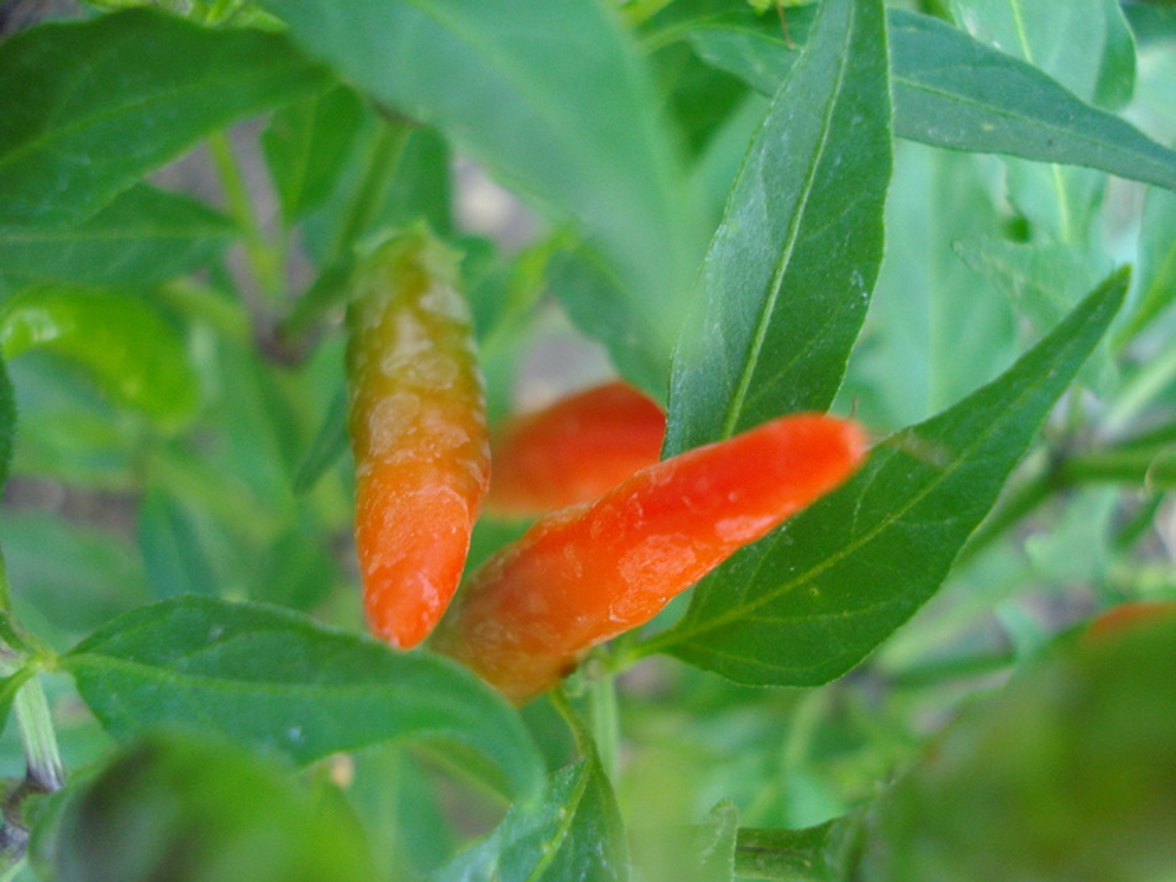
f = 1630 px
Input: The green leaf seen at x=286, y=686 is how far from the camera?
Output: approx. 10.3 cm
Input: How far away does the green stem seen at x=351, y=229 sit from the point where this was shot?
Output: approx. 16.2 cm
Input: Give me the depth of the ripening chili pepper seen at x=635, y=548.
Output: approx. 11.3 cm
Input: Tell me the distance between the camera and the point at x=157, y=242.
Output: approx. 14.9 cm
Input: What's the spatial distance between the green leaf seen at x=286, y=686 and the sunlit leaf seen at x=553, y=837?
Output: approx. 2.5 cm
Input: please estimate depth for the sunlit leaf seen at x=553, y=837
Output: approx. 11.7 cm
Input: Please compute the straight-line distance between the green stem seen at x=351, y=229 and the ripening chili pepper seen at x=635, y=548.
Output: approx. 6.3 cm
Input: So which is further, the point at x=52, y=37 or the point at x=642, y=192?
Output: the point at x=52, y=37
